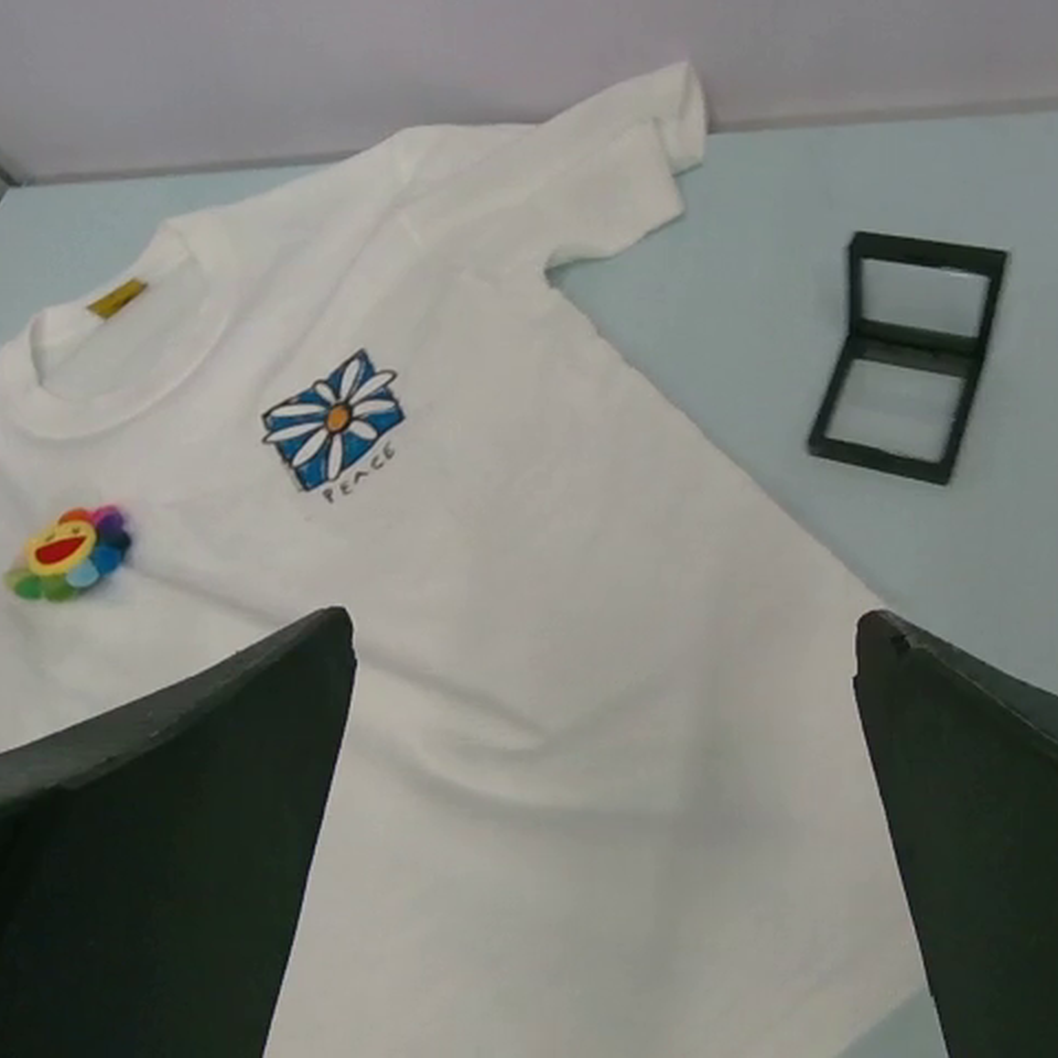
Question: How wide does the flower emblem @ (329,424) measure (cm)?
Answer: Approx. 8 centimetres.

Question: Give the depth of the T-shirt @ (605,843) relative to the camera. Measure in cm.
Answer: Approx. 37 centimetres.

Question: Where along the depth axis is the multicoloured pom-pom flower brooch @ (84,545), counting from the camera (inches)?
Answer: Approx. 19 inches.

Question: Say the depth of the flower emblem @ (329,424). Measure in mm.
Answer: Approx. 506 millimetres.

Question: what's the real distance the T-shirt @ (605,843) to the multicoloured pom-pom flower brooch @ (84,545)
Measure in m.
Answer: Approx. 0.34 metres.

